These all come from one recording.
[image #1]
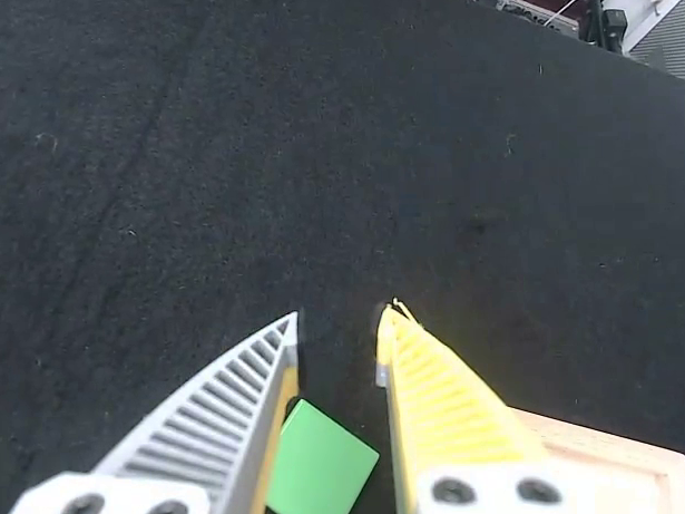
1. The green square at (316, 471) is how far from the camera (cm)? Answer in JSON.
{"result_cm": 17.5}
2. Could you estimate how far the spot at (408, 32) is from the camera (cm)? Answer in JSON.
{"result_cm": 29.4}
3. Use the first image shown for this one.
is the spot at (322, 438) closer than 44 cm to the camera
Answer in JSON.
{"result": true}
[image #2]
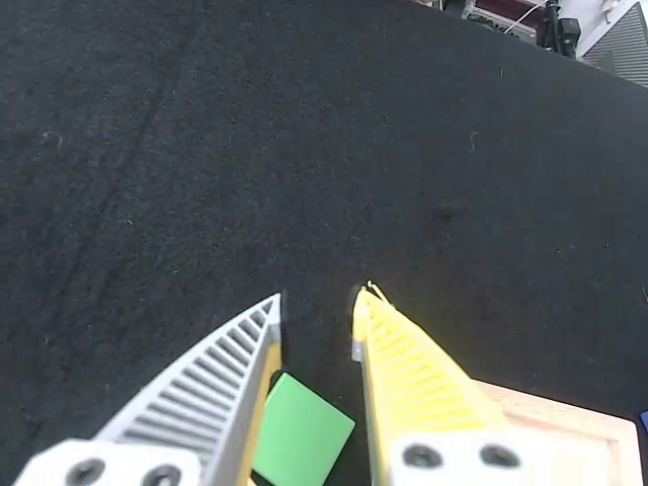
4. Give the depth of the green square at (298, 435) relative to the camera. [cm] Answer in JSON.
{"result_cm": 17.4}
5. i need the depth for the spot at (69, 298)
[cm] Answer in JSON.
{"result_cm": 18.5}
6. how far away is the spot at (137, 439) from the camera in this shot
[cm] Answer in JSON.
{"result_cm": 8.1}
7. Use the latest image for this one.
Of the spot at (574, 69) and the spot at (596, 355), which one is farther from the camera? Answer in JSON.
{"result": "spot at (574, 69)"}
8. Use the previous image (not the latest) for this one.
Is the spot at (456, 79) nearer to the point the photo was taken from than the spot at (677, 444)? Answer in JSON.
{"result": false}
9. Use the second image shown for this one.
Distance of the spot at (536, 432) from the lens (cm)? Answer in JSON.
{"result_cm": 20.3}
